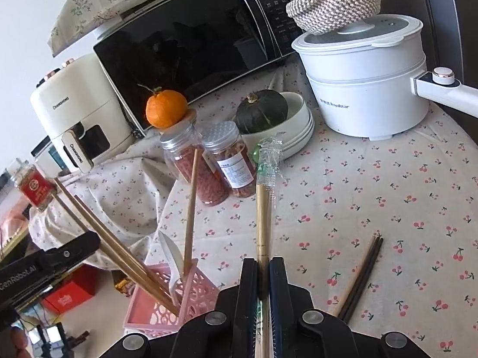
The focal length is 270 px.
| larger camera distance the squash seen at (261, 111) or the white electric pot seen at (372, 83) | The squash |
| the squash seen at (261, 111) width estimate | 10.0 centimeters |
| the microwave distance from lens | 49.1 centimeters |
